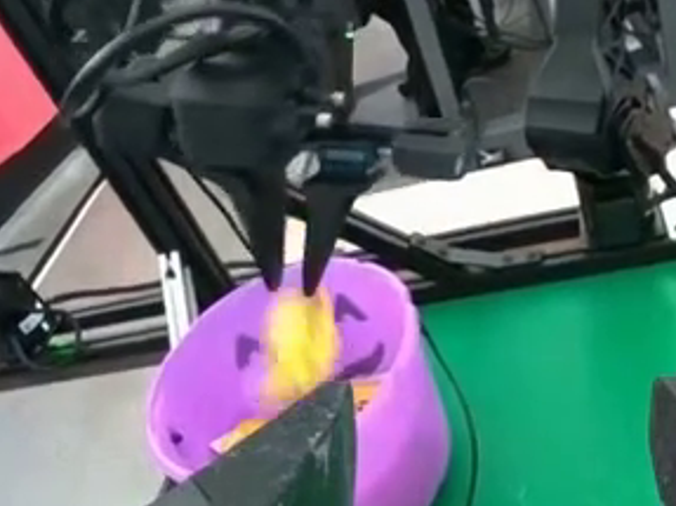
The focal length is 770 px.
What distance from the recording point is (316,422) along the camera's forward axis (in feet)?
0.29

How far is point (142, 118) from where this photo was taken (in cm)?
38.1

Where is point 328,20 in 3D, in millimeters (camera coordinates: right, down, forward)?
(-3, -104, 350)

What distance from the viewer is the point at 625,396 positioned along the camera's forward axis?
1.638ft

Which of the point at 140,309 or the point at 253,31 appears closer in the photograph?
the point at 253,31

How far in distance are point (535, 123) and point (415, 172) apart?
0.20m

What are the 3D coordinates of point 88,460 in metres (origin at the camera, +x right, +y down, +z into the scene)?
(-0.655, 0.552, 2.088)

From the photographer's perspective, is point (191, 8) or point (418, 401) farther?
point (418, 401)

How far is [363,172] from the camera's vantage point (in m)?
0.37

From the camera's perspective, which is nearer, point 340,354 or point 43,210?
point 340,354

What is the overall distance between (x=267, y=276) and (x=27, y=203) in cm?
327.7

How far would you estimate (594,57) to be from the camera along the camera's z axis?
499 mm

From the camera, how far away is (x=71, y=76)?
0.58 metres

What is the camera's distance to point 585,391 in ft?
1.70

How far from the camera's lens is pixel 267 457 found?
8.0cm

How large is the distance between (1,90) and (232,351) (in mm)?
3248

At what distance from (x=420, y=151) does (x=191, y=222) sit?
13.73 inches

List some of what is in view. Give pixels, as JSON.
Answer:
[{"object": "yellow candy", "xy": [293, 340]}]
